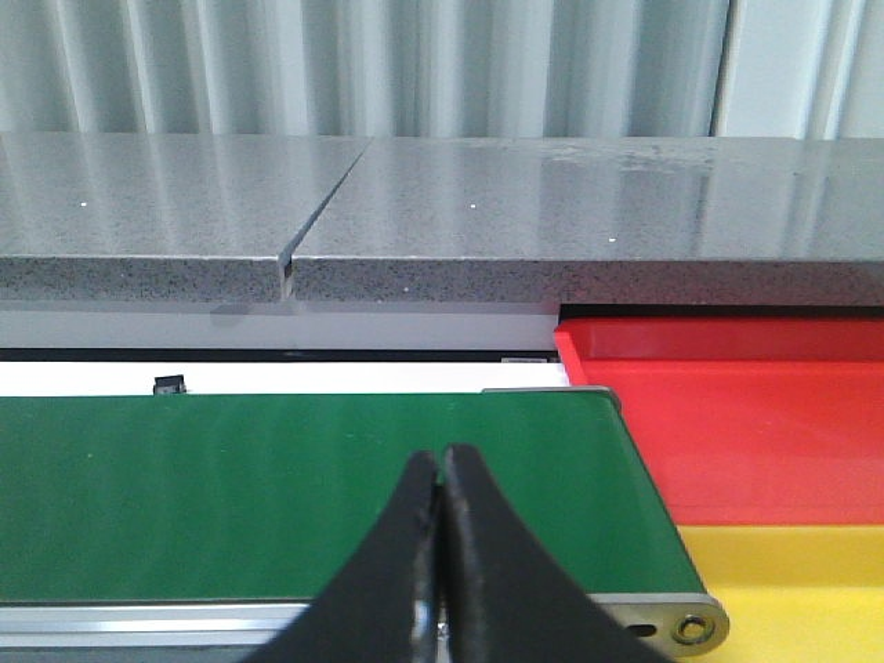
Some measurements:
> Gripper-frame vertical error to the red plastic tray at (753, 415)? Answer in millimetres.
169 mm down
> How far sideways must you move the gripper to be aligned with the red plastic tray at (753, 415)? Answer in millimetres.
221 mm right
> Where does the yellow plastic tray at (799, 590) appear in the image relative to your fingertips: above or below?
below
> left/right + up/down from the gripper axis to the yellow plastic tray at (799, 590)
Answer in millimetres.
174 mm right, 175 mm down
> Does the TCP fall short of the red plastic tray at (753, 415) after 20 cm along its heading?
yes
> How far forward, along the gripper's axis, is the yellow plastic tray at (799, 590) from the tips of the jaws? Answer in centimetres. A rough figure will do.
17 cm
